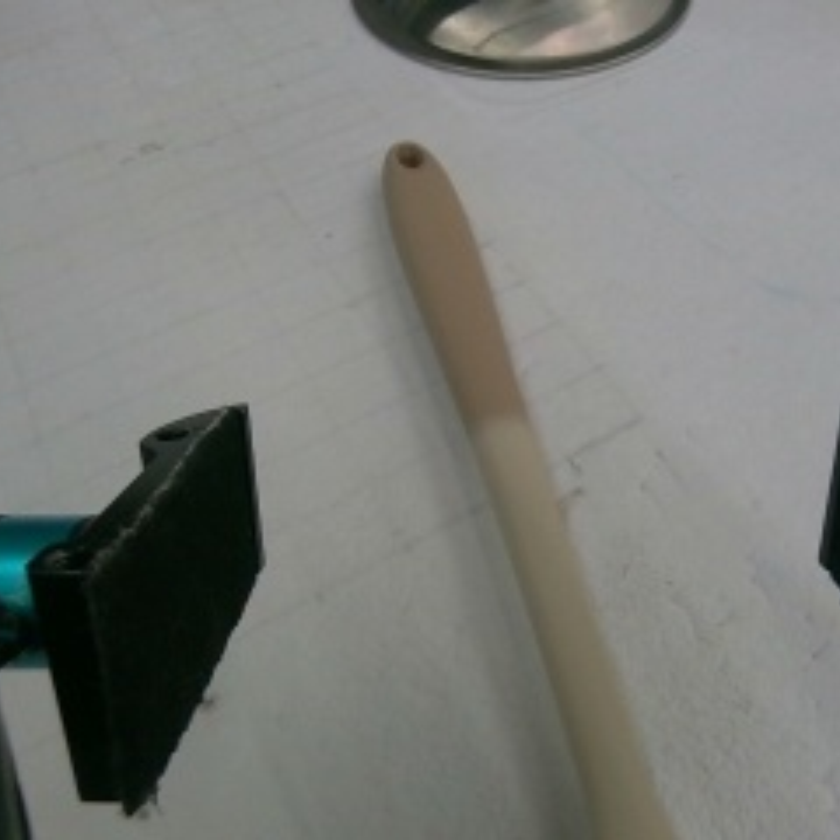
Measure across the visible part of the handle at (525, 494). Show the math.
True size ~ 1.6 cm
Edges: (496, 504), (556, 484)
Apparent size = sqrt((556 - 496)**2 + (504 - 484)**2) = 63 px
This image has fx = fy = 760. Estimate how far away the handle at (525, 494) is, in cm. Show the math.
Depth = focal length * true size / apparent size = 760 * 1.6 / 63 = 19.3 cm
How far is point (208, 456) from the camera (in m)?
0.084
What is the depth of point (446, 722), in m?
0.162
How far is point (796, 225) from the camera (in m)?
0.244
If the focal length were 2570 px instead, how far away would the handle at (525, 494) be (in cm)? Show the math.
Depth = focal length * true size / apparent size = 2570 * 1.6 / 63 = 65.3 cm
